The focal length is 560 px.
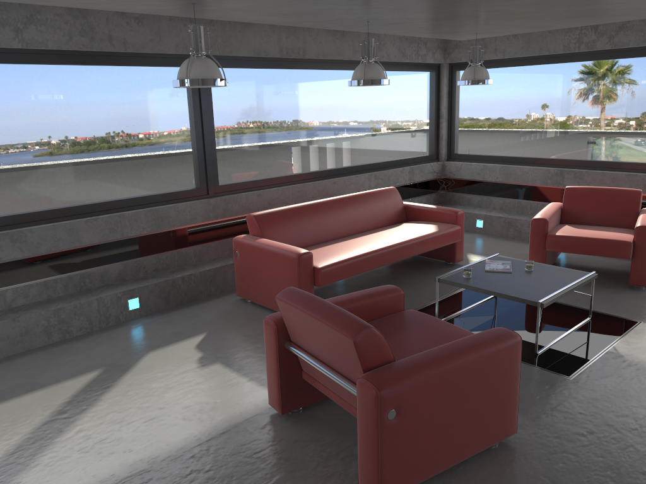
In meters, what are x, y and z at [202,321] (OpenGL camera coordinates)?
(-1.12, -0.74, -5.21)

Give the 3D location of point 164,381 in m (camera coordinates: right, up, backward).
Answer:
(-1.16, -1.02, -4.09)

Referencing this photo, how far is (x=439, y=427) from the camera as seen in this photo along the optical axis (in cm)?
282

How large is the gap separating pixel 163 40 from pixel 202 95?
26.9 inches

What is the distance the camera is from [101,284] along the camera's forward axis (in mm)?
5378

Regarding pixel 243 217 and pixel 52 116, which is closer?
pixel 52 116

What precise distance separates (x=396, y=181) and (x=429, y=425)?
570 centimetres

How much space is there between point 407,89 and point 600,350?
5.04 meters

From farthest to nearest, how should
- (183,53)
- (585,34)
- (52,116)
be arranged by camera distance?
(585,34), (183,53), (52,116)

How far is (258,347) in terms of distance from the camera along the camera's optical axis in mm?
4603

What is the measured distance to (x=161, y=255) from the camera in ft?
18.9

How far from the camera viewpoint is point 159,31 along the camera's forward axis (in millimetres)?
5384

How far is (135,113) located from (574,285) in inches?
170

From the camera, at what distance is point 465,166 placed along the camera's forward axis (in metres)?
8.58

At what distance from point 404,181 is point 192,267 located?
12.1 feet

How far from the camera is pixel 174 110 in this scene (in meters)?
5.77

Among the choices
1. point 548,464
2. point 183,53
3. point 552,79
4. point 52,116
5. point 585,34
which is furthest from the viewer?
point 552,79

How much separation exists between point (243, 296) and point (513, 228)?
412cm

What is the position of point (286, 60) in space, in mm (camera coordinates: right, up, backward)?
(-432, 2132, -6554)

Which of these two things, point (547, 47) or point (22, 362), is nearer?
point (22, 362)

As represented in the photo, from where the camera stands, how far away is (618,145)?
711 centimetres

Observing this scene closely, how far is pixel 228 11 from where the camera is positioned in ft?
14.1

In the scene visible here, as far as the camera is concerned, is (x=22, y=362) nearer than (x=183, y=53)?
Yes
